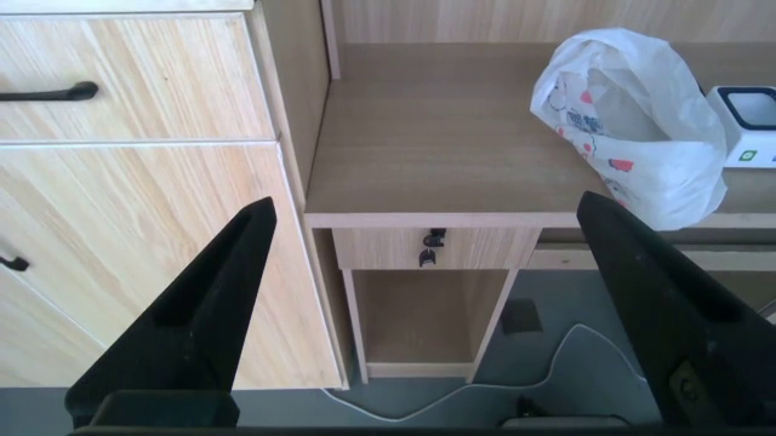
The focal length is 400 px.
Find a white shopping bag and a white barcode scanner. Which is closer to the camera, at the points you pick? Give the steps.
White shopping bag: pixel (631, 115), depth ~ 63.3 cm
White barcode scanner: pixel (746, 121), depth ~ 54.1 cm
Compare the depths: 54.1 < 63.3
Closer to the camera: white barcode scanner
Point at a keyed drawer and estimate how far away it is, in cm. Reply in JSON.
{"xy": [424, 247], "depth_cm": 57.2}
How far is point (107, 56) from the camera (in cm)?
34.5
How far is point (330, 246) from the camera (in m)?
0.647
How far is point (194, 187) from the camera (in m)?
0.466
